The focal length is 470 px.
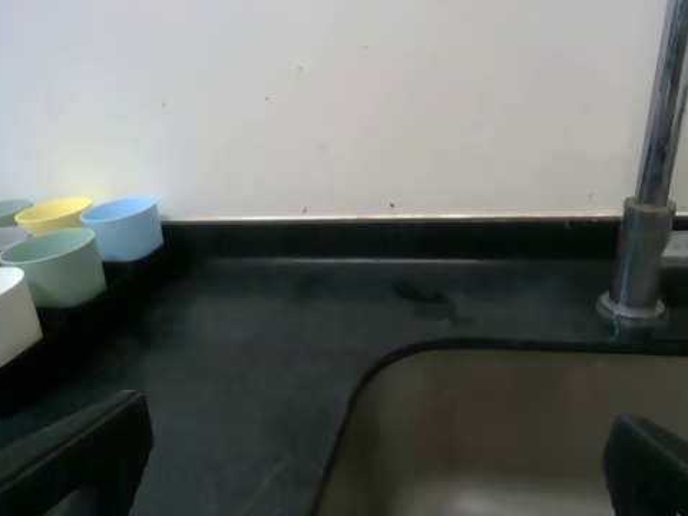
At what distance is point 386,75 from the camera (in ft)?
1.500

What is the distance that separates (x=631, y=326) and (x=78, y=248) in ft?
1.585

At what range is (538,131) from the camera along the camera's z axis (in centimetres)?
44.4

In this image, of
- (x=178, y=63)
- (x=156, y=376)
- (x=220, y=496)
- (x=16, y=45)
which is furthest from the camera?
(x=16, y=45)

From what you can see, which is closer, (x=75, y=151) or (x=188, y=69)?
(x=188, y=69)

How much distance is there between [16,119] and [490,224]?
22.20 inches

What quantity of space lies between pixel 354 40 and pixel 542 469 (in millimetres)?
414

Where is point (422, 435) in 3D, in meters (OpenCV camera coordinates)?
(0.063, 0.143, 0.372)

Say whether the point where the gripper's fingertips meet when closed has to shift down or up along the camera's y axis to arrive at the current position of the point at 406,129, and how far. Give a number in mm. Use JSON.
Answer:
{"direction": "up", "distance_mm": 166}

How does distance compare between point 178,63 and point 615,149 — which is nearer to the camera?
point 615,149

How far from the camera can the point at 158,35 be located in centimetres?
49.6

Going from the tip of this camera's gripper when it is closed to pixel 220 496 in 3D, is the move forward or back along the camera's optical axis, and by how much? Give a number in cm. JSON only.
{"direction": "forward", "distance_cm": 18.8}

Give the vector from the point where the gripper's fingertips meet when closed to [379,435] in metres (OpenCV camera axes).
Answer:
(0.020, 0.099, 0.256)

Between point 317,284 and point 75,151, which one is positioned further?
point 75,151

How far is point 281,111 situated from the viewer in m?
0.499

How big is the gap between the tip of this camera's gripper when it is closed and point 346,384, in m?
0.270

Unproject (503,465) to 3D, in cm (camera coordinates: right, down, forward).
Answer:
(12.8, 16.6, 36.5)

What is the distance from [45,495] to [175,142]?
0.523m

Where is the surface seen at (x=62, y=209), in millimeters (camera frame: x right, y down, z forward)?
(-332, -57, 579)

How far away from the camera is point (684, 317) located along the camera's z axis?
1.210 feet

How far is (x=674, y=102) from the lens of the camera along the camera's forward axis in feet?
1.015

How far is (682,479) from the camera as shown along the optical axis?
69mm

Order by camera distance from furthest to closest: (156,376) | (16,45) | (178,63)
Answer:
(16,45)
(178,63)
(156,376)

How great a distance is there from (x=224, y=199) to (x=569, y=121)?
38.2 centimetres

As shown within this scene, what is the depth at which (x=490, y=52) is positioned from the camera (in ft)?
1.396

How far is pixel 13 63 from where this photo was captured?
1.810 ft

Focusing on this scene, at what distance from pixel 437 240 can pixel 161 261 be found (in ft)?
0.999
